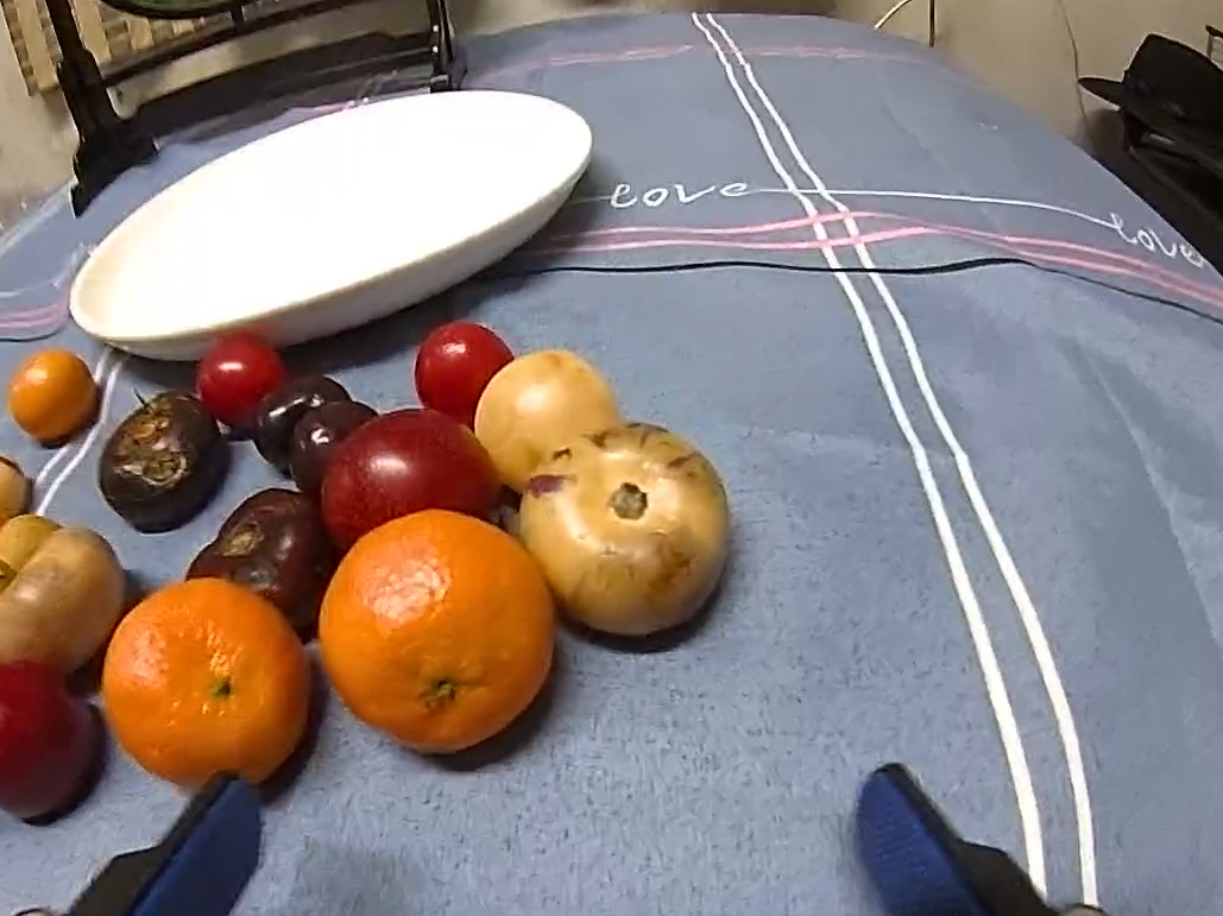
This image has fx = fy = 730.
how wide would u say the large citrus fruit near (x=435, y=614) is about 1.7 inches
Okay, the red apple near (x=408, y=459) versus the white oval plate: which one's closer to the camera? the red apple
what is distance of the large citrus fruit near (x=435, y=614) to the camera about 4.9 inches
